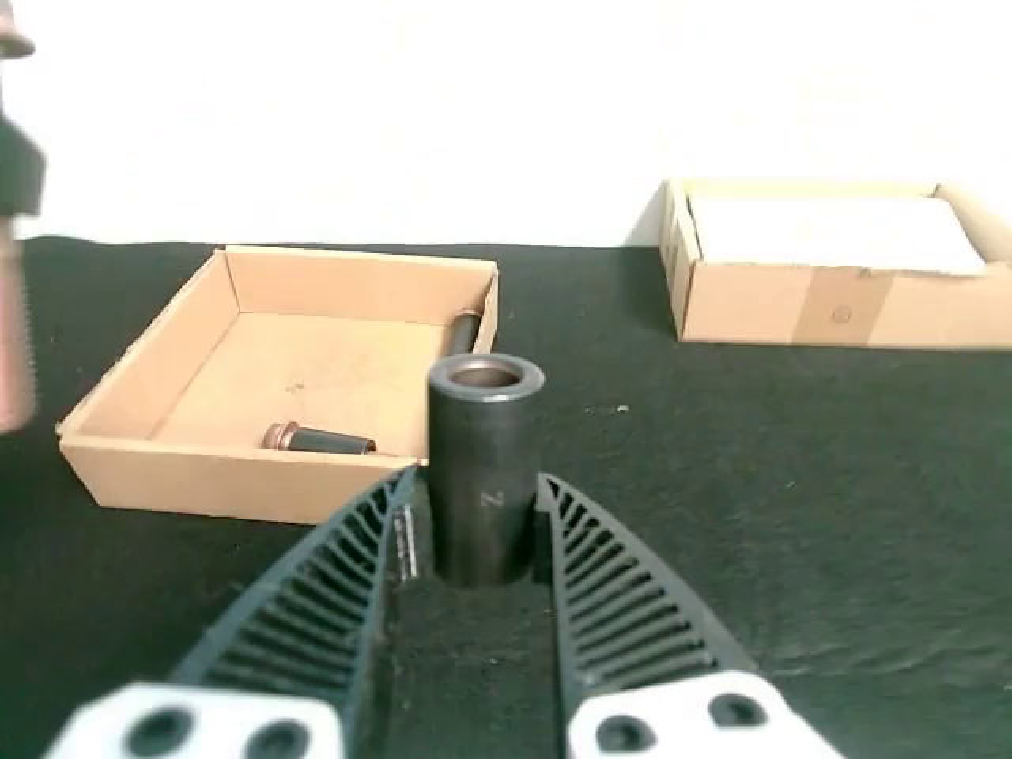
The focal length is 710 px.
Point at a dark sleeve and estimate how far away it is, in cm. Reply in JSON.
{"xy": [486, 443], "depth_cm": 11.4}
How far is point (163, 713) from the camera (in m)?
0.073
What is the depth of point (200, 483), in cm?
29.2
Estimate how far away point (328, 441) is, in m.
0.319
